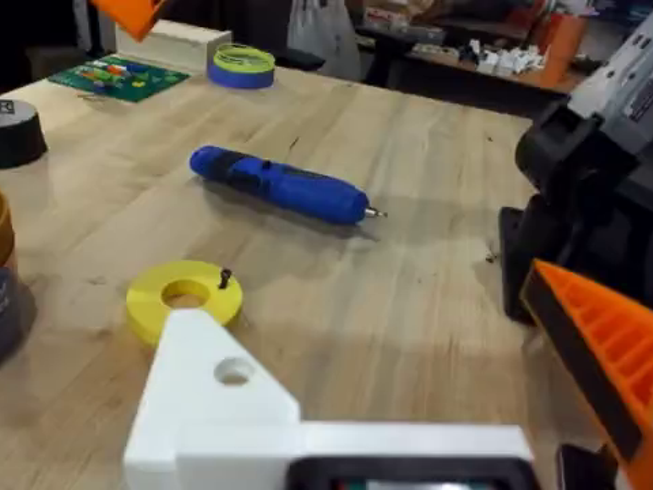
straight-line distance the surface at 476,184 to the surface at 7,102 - 580mm
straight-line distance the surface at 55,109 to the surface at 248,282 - 450mm
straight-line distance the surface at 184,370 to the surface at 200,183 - 458mm
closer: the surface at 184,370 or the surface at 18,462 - the surface at 184,370
